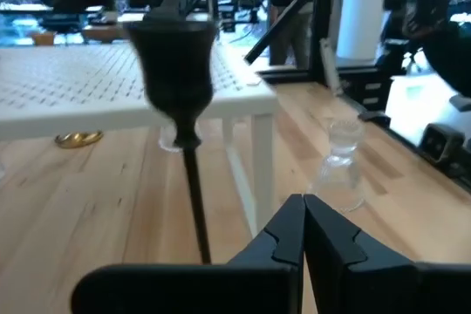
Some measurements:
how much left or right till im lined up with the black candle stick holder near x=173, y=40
From here, 0.044m left.
